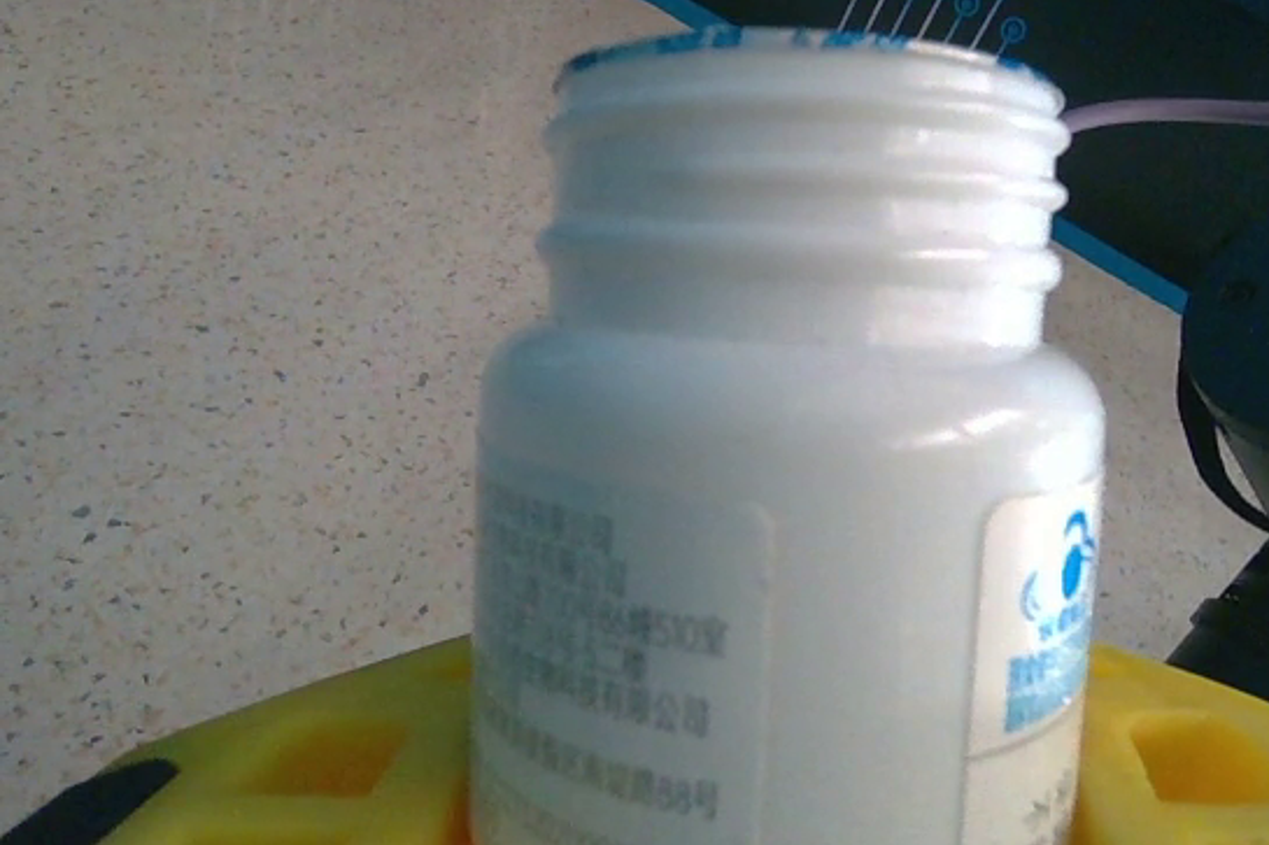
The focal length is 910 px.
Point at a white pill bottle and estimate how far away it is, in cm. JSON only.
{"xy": [795, 448], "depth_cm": 5.3}
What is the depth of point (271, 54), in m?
0.44
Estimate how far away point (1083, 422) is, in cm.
6.2
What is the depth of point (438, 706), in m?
0.07
